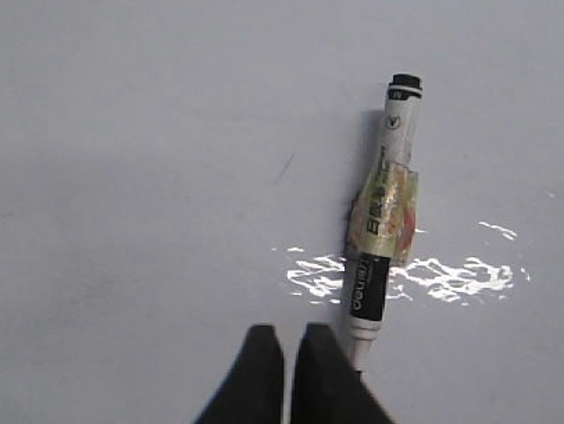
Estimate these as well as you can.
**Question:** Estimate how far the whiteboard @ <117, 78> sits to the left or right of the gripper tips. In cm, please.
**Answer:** left by 7.7 centimetres

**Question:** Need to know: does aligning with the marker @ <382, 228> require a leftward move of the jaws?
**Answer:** no

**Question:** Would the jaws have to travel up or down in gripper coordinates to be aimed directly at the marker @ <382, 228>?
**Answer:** down

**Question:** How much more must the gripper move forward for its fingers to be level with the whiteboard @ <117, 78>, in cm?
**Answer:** approximately 21.6 centimetres

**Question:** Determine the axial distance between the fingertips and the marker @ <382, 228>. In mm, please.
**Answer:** approximately 169 millimetres

